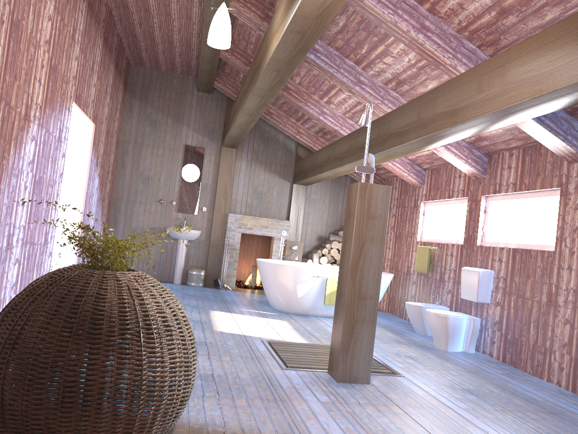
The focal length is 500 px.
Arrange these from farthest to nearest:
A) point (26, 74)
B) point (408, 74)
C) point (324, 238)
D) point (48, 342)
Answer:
1. point (324, 238)
2. point (408, 74)
3. point (26, 74)
4. point (48, 342)

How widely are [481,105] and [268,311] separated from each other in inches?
161

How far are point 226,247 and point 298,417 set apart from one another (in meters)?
5.86

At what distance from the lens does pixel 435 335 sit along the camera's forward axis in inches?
214

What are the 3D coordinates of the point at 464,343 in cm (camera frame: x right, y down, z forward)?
(191, 138, 543)

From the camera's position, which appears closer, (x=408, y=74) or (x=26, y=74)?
(x=26, y=74)

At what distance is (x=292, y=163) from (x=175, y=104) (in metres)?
2.31

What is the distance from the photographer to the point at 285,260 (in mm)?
7522

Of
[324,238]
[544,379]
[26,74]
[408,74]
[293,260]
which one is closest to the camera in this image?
[26,74]

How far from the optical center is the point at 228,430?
255 centimetres

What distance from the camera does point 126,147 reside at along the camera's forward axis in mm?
8588

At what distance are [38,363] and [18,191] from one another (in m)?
2.33

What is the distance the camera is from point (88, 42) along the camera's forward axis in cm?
551

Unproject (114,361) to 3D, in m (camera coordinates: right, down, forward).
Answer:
(-0.70, 0.58, 2.02)

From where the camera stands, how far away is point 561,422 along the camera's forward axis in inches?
131

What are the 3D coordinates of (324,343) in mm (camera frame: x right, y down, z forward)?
(352, 1260, 5000)

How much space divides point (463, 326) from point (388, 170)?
349 centimetres

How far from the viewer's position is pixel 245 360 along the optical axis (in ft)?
13.1

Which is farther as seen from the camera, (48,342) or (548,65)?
(548,65)

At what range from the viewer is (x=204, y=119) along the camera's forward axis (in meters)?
8.87

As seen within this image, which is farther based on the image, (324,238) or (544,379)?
(324,238)

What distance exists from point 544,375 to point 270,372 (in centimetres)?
257

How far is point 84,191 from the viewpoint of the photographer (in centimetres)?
634
